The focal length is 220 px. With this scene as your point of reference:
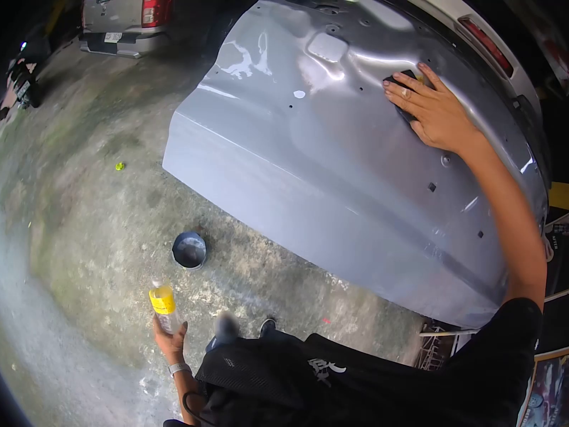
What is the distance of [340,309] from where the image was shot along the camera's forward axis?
1586 millimetres

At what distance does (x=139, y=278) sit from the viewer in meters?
1.230

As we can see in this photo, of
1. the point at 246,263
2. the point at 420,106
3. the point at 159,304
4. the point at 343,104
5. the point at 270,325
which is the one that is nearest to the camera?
the point at 420,106

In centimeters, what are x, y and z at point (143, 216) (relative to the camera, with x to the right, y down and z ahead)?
(-105.5, 0.9, 139.4)

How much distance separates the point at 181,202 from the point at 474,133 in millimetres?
1695

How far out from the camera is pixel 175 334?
496 millimetres

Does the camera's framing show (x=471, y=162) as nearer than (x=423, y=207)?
Yes

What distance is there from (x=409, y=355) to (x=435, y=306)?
1819mm

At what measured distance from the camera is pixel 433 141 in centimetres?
28.5

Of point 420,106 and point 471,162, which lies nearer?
point 471,162

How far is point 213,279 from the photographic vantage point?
4.618 feet

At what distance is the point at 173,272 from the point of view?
1.338 m

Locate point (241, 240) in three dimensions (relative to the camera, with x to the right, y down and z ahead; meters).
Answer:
(-0.315, 0.193, 1.565)

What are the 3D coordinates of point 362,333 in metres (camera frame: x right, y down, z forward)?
(0.642, 0.999, 1.559)

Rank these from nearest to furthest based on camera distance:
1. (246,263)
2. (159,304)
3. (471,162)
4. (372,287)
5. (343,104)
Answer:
(471,162)
(343,104)
(372,287)
(159,304)
(246,263)

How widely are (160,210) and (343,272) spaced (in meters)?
1.467

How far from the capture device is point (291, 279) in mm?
1560

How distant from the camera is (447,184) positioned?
359 mm

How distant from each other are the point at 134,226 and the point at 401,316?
2.390 meters

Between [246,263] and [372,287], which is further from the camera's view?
[246,263]

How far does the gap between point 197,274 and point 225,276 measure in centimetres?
19.8

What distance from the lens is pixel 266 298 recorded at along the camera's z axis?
1452 millimetres

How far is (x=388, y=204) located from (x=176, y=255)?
1253 mm
